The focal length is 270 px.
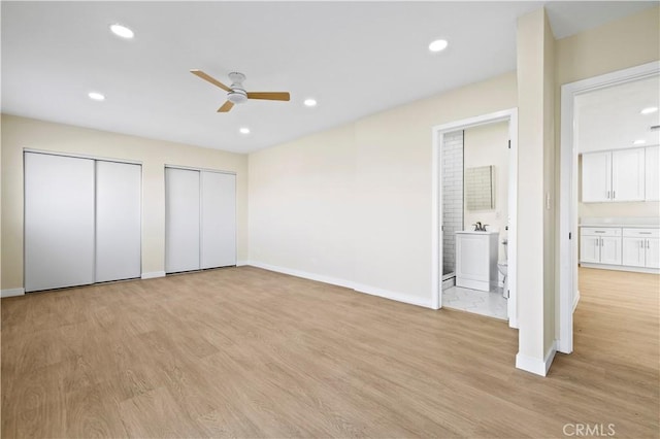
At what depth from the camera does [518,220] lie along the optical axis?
6.93ft

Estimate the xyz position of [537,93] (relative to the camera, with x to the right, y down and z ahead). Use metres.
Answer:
(1.53, -0.93, 2.00)

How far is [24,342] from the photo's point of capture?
8.30 feet

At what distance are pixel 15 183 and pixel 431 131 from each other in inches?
239

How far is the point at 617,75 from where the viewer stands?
2107mm

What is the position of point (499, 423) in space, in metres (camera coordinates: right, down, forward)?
(0.95, 1.14, 1.52)

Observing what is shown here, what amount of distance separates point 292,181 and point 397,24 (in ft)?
12.3

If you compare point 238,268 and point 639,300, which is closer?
point 639,300

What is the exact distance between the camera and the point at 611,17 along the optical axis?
2080mm

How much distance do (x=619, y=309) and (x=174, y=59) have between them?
18.9 ft

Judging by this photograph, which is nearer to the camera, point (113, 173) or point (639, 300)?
point (639, 300)

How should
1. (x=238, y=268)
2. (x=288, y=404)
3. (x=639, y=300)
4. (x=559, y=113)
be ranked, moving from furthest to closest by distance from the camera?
(x=238, y=268)
(x=639, y=300)
(x=559, y=113)
(x=288, y=404)

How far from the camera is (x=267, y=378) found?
197cm

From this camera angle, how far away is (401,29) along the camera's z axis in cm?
222

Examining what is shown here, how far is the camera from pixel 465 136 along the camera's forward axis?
502 cm

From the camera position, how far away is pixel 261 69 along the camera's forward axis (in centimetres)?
282

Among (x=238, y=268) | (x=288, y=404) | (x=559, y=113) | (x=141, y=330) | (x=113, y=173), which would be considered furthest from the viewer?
(x=238, y=268)

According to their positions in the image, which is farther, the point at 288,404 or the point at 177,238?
the point at 177,238

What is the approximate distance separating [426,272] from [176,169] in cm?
526

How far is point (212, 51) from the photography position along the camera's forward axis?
2506mm

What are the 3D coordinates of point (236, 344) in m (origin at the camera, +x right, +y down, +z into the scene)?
(-0.86, 1.16, 2.51)

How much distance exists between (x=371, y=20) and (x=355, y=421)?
2.78 metres

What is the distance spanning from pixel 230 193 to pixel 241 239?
116cm
